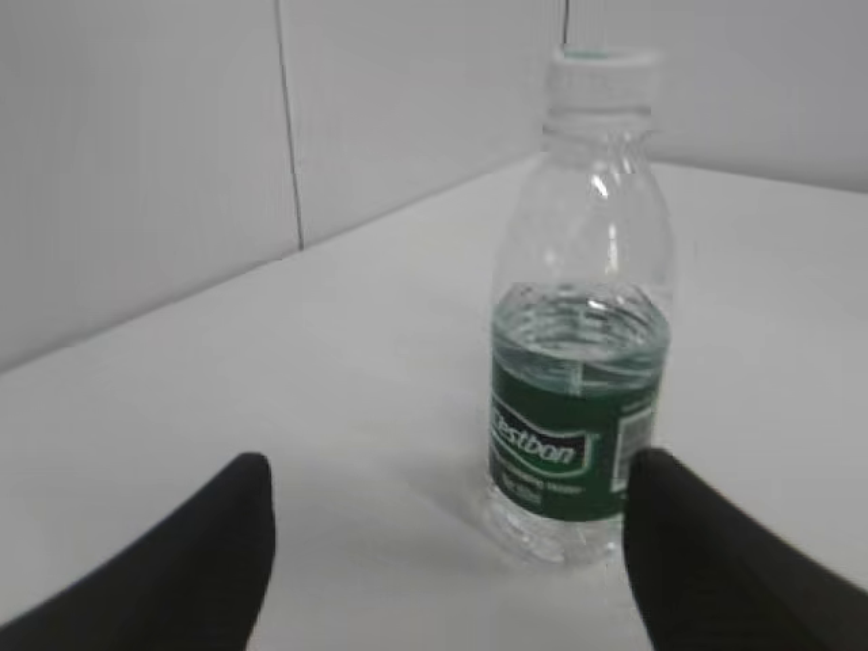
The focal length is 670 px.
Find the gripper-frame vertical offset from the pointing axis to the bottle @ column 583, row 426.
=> It's 3.9 cm down in the gripper's frame.
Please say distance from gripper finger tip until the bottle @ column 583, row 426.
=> The bottle @ column 583, row 426 is 10.6 cm away.
